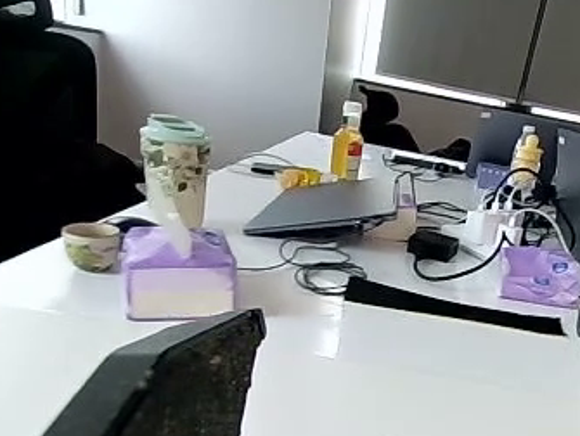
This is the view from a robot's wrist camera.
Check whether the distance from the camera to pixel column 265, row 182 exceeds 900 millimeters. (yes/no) Yes
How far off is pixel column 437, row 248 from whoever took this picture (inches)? The camera is 32.2 inches from pixel column 437, row 248.
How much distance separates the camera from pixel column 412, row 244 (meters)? Around 0.836 meters.
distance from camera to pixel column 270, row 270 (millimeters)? Maybe 704 millimeters.
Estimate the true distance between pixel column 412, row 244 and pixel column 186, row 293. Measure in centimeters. 41.7 centimeters
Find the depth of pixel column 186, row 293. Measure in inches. Depth: 21.5 inches.
